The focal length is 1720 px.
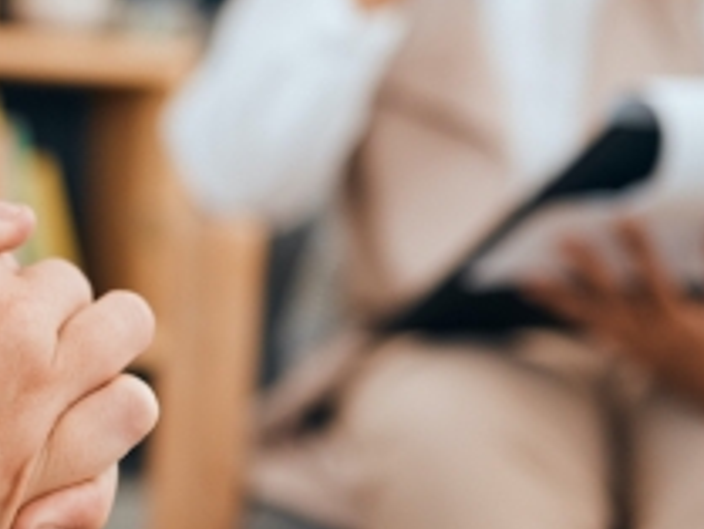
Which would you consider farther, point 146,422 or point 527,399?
point 527,399

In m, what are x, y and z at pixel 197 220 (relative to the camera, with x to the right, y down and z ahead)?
(-0.13, -0.04, 1.40)

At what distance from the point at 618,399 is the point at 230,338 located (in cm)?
37

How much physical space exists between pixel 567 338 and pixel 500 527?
32cm

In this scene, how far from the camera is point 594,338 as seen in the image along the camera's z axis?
1525mm

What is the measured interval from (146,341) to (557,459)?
808mm

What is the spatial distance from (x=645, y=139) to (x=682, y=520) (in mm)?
321

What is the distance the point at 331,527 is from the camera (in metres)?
1.38

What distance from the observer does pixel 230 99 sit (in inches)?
61.2

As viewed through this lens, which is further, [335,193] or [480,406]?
[335,193]

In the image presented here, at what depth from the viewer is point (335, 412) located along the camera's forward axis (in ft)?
5.04

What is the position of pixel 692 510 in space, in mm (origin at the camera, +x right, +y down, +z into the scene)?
(246, 179, 1329)

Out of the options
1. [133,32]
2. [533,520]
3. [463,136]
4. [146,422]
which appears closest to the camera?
[146,422]

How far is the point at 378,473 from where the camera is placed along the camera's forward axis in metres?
1.35

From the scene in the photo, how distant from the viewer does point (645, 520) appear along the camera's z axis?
138cm

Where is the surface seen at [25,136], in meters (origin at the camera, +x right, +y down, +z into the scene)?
(-0.50, -0.20, 2.60)

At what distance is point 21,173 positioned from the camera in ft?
7.92

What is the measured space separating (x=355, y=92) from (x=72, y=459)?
0.97 metres

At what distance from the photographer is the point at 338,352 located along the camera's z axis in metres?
1.54

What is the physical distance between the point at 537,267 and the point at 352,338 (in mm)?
249

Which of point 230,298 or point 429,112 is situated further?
point 429,112

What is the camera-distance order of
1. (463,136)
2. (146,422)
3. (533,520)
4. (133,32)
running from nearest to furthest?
(146,422) → (533,520) → (463,136) → (133,32)

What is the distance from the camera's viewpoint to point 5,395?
1.81 ft
